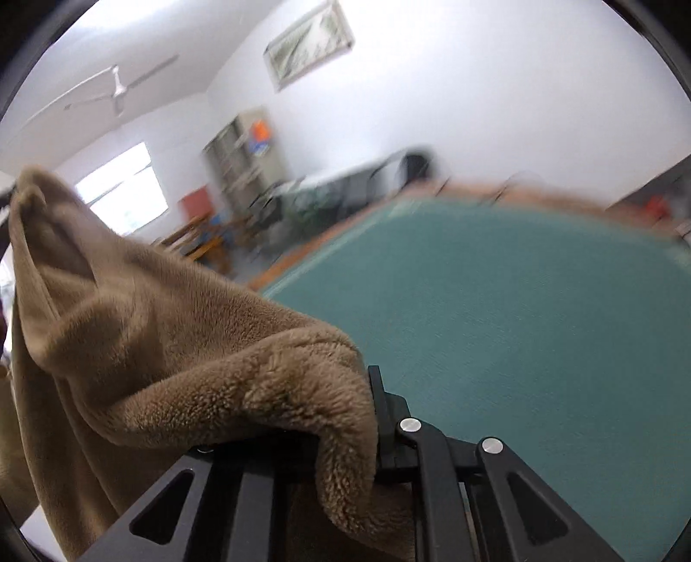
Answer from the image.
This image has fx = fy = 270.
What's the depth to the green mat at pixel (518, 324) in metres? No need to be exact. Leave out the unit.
0.2
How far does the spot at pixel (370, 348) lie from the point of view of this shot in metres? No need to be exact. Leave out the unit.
0.3
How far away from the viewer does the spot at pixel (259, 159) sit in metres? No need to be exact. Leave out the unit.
2.9
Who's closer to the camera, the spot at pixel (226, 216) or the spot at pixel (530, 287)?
spot at pixel (530, 287)
